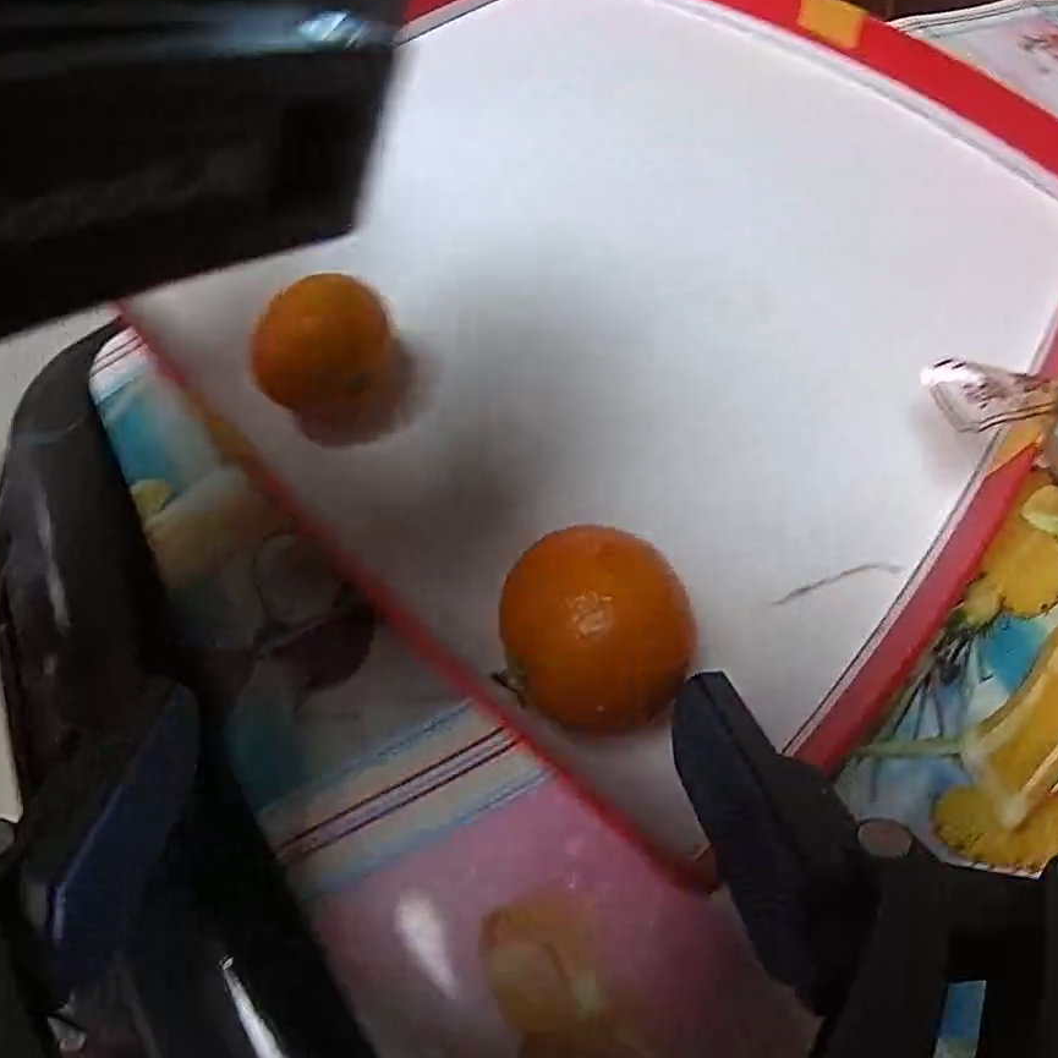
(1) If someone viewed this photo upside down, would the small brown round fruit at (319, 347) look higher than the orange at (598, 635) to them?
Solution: No
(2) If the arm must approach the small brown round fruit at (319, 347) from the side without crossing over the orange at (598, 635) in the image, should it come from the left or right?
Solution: Left
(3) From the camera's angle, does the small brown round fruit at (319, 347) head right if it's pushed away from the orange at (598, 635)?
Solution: No
